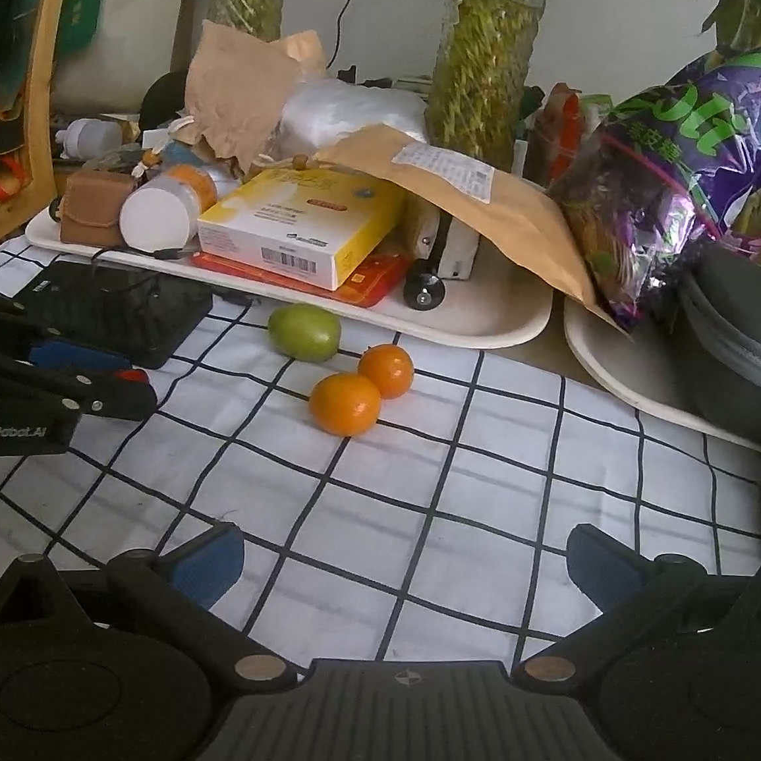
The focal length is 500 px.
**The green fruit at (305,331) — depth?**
Approximately 0.241 m.

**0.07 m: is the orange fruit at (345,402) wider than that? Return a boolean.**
false

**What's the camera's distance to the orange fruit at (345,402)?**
That's 0.212 m.

